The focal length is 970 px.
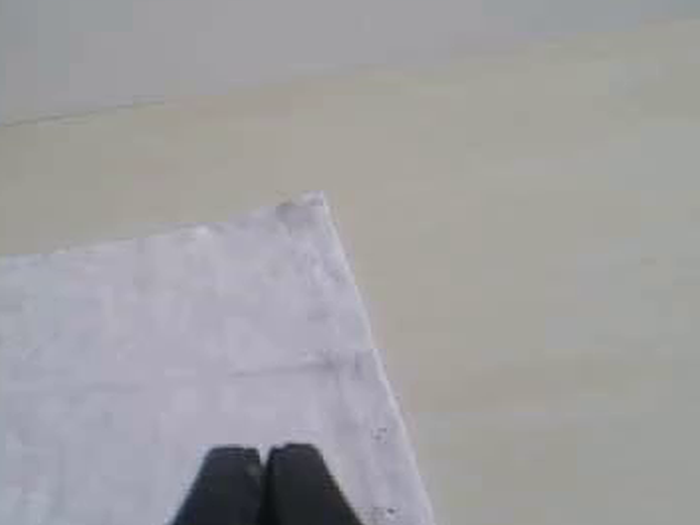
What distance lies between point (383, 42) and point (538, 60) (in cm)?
10.3

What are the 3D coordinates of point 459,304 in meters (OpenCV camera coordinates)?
(0.049, 0.019, 0.447)

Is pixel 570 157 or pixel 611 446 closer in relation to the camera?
pixel 611 446

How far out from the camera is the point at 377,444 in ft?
1.232

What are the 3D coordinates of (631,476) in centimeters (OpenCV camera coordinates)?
(9.9, 7.5, 36.0)

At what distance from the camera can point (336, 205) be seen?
1.728 ft

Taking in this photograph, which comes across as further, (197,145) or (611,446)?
(197,145)

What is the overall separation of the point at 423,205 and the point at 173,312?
0.149 meters

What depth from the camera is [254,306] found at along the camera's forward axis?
454mm

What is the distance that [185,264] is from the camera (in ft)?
1.595

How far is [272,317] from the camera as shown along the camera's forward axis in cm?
44.5

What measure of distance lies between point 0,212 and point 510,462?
0.330 m

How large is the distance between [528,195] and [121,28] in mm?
285

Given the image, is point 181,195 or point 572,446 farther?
point 181,195

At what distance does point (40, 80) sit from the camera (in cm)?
63.3

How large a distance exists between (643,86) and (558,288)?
222 mm

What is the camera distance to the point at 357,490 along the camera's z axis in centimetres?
35.7

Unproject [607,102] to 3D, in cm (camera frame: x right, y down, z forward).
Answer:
(15.3, -9.7, 60.5)

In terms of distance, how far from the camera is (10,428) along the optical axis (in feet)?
1.288

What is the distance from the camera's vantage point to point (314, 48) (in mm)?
657

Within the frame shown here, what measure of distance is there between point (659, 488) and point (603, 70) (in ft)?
1.168
